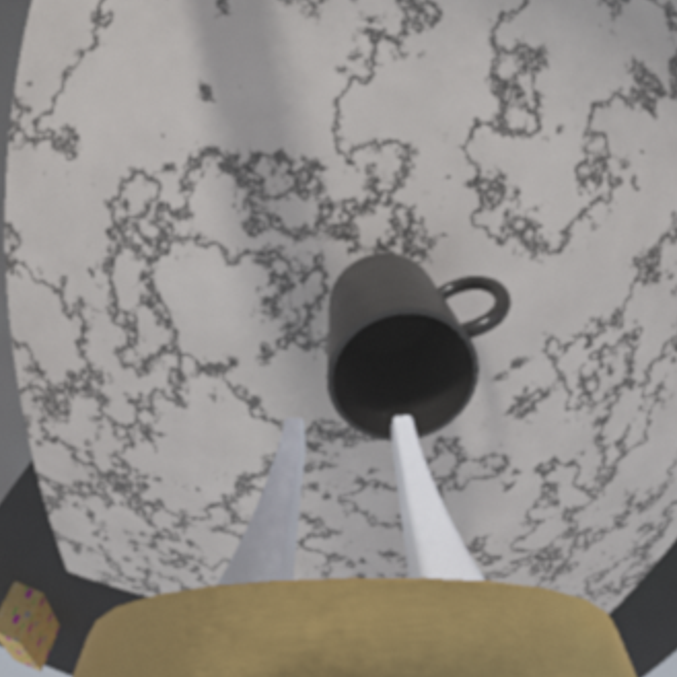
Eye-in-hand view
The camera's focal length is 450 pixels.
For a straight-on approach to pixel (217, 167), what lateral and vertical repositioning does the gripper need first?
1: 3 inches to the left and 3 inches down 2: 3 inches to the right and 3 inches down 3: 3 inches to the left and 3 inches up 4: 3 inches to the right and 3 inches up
3
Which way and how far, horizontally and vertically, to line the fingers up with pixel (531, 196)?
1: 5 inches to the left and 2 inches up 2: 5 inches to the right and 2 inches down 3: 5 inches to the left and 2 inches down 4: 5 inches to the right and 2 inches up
4
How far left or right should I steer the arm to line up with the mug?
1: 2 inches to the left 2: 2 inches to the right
2
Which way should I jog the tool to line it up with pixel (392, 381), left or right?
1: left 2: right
2
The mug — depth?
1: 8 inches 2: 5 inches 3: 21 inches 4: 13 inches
4
